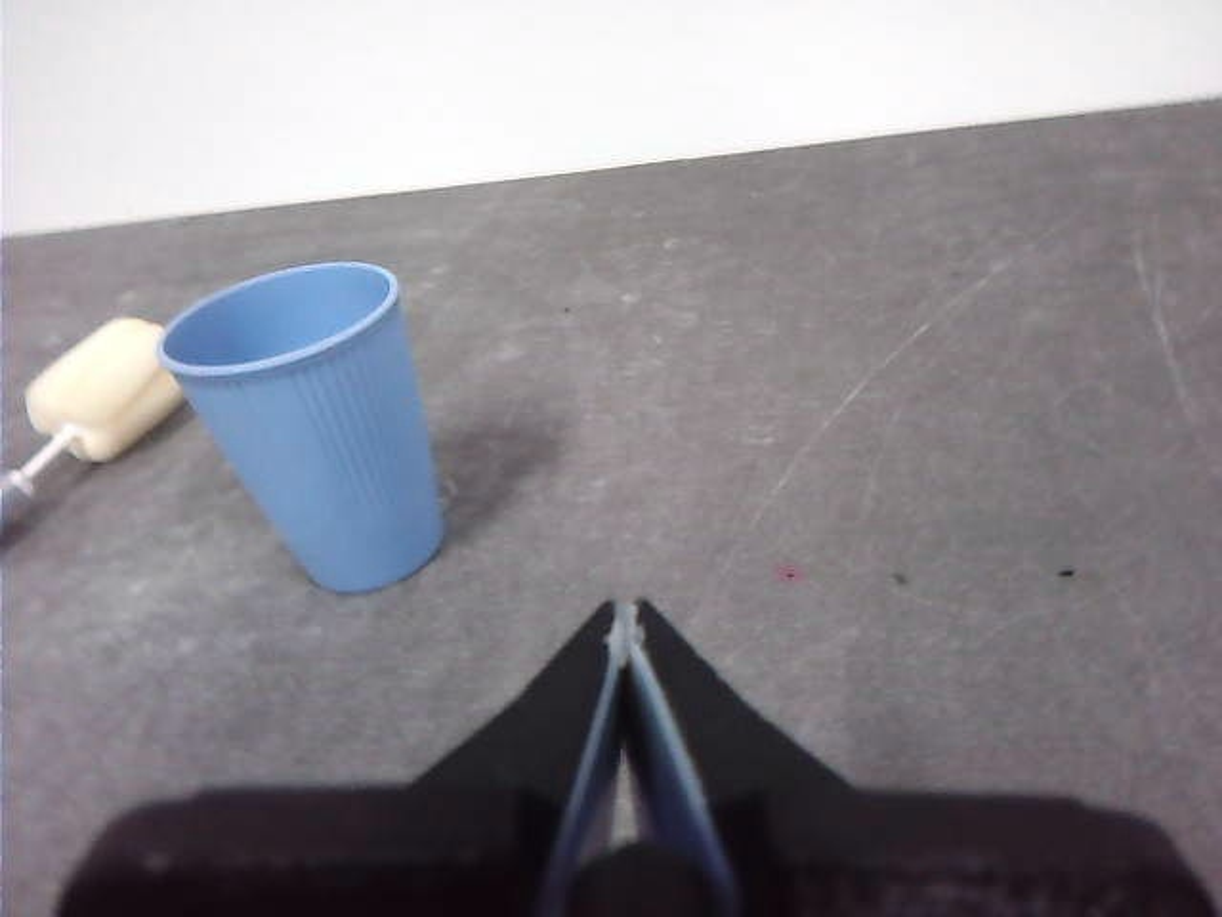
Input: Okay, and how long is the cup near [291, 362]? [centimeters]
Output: 12.2cm.
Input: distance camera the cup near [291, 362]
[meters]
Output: The depth is 0.266m.
